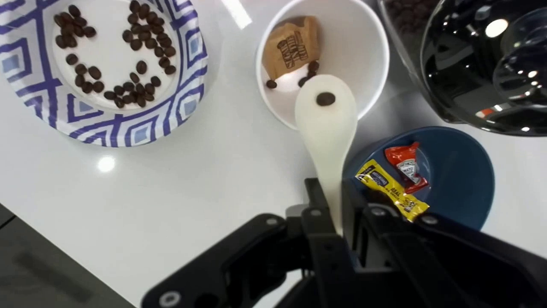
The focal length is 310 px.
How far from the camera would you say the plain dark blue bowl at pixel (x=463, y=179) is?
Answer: 13.4 in.
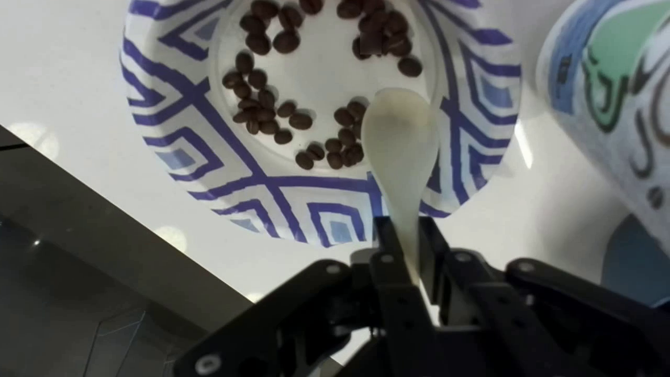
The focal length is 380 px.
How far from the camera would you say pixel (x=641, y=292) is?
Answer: 7.7 in.
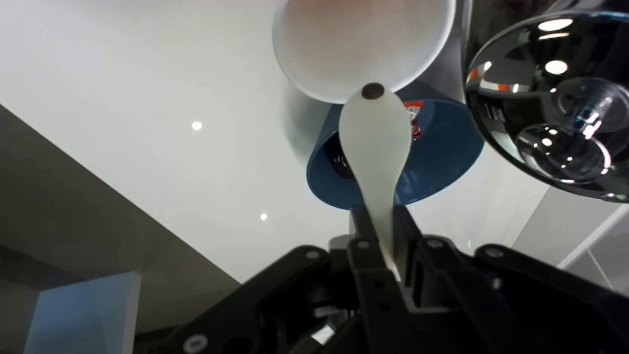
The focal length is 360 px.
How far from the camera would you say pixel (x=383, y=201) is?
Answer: 6.4 in.
